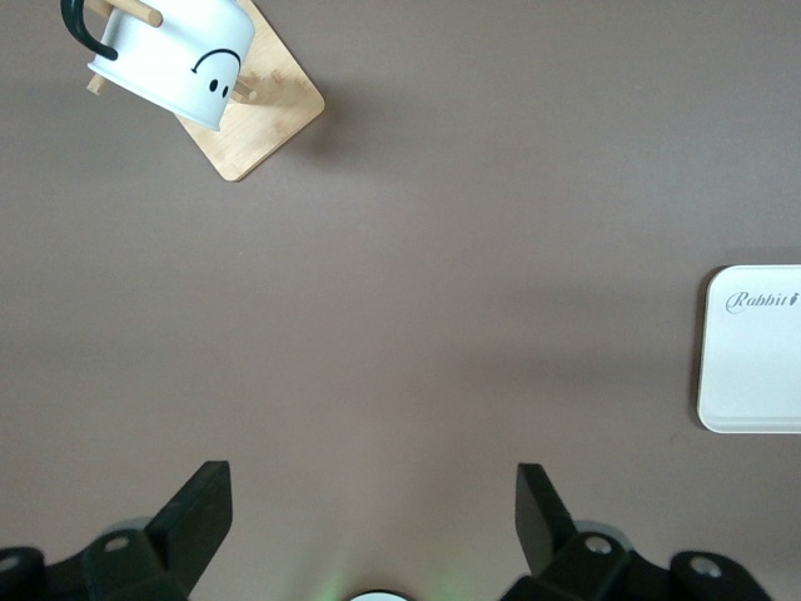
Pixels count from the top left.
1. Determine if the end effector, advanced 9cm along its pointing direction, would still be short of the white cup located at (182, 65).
yes
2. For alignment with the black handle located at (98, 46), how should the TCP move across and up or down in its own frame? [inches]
left by 7.4, up by 8.5
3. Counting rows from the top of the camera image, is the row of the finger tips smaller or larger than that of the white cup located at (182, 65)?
larger
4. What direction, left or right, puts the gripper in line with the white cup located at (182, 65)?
left
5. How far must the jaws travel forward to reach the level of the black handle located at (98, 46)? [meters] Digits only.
0.166
